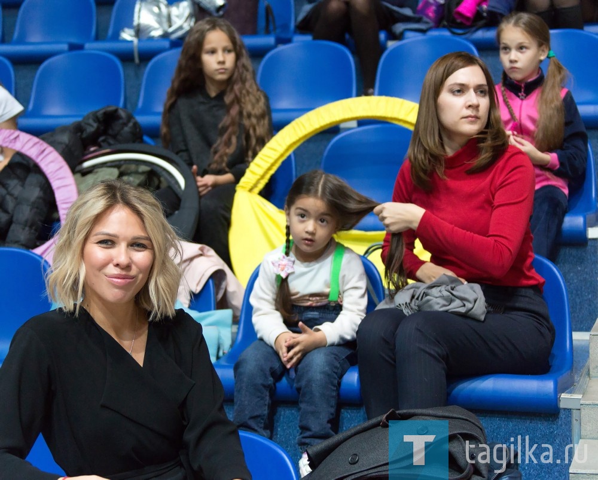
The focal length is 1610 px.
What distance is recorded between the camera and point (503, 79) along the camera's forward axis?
5687 millimetres

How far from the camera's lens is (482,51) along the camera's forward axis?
7.19 metres

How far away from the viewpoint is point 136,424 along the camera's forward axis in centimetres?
292

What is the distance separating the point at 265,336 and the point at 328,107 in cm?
157

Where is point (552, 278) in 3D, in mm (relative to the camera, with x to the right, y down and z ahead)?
(679, 104, 4301)

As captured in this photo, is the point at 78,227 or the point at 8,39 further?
the point at 8,39

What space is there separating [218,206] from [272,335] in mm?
1464

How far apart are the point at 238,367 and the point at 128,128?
7.96ft

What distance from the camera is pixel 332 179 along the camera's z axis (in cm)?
457

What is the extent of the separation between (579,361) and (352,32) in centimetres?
337

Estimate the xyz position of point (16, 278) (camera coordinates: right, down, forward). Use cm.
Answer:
(-90, 12, 510)

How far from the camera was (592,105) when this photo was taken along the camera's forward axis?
6.10 meters

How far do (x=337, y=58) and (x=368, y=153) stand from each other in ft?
3.57

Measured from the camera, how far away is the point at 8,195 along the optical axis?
593cm

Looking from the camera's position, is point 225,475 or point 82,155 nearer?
point 225,475

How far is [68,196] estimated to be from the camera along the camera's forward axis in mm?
5770

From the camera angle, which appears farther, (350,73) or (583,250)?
(350,73)

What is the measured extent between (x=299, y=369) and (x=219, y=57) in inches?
97.4

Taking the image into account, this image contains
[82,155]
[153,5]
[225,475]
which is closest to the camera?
[225,475]

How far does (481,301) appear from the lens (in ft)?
12.7

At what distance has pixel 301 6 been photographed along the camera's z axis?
349 inches

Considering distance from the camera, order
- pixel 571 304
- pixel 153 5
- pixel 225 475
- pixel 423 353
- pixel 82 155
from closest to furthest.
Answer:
1. pixel 225 475
2. pixel 423 353
3. pixel 571 304
4. pixel 82 155
5. pixel 153 5

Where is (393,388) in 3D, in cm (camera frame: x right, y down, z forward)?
(23, 36, 387)
